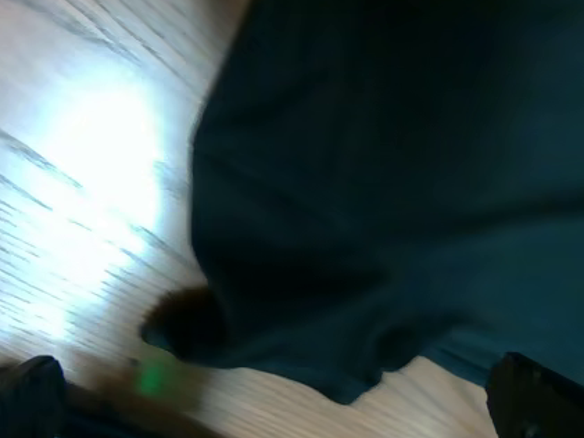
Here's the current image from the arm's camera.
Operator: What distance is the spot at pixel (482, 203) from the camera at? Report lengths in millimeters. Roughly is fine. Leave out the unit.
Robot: 257
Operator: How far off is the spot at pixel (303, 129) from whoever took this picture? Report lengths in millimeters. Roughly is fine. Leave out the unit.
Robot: 220
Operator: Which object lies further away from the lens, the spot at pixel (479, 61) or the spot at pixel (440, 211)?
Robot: spot at pixel (440, 211)
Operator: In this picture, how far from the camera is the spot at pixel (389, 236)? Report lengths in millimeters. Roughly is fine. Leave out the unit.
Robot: 259
